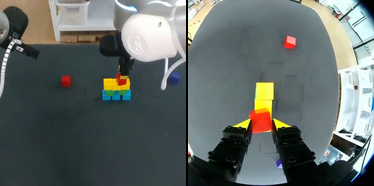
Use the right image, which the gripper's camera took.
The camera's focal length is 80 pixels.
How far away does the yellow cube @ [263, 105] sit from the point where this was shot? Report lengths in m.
About 0.138 m.
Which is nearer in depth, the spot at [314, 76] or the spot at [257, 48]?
The spot at [257, 48].
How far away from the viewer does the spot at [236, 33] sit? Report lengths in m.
About 0.197 m.
